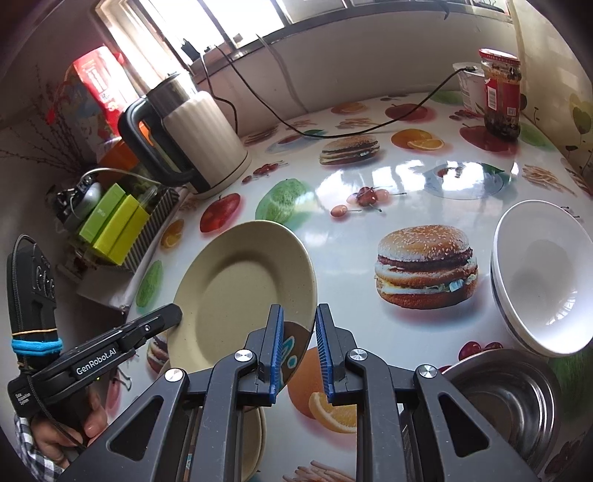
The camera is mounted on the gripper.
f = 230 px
The depth of pixel (x=417, y=142) is 26.6 cm.
From the lens, the tablecloth @ (x=426, y=208) is about 20.4 cm away.
The z-distance from the camera to the cream kettle @ (x=196, y=134) is 31.9 cm.
From the viewpoint of this photo, pixel (x=333, y=331) is 9.3 cm away.
Of pixel (x=444, y=164) and pixel (x=269, y=155), nearest the camera position is pixel (x=444, y=164).
The scene depth at pixel (x=269, y=208) is 30.6 cm.
